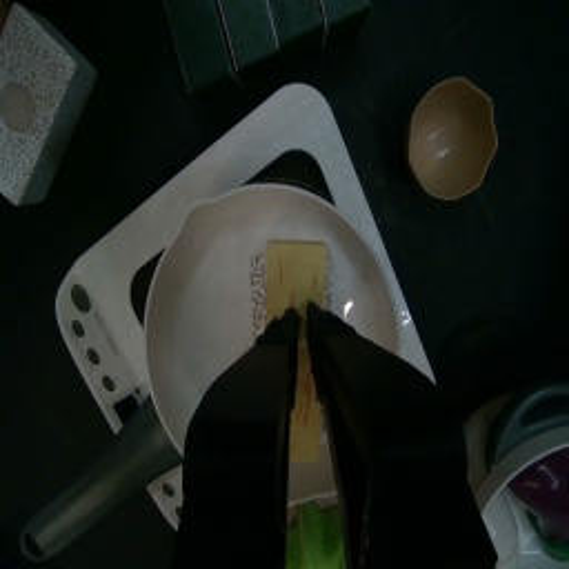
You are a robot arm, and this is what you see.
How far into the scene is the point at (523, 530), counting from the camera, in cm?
~22.8 cm
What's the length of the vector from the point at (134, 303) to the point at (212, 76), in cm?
~9.8 cm
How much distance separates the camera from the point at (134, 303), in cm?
~19.0 cm
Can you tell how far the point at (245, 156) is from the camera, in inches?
~6.8 in
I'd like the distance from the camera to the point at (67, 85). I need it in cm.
~17.9 cm
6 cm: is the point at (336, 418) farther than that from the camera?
yes
